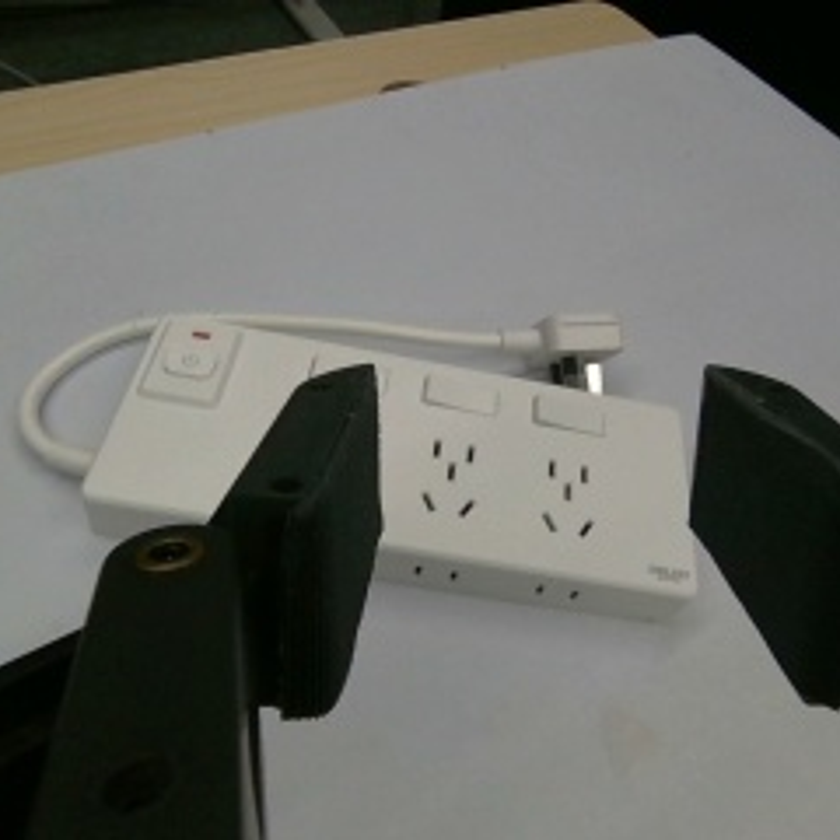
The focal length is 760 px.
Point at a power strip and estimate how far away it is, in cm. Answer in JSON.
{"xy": [533, 470], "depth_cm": 27.6}
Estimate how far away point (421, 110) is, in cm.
44.8
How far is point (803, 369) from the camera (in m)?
0.376
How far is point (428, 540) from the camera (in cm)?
25.2
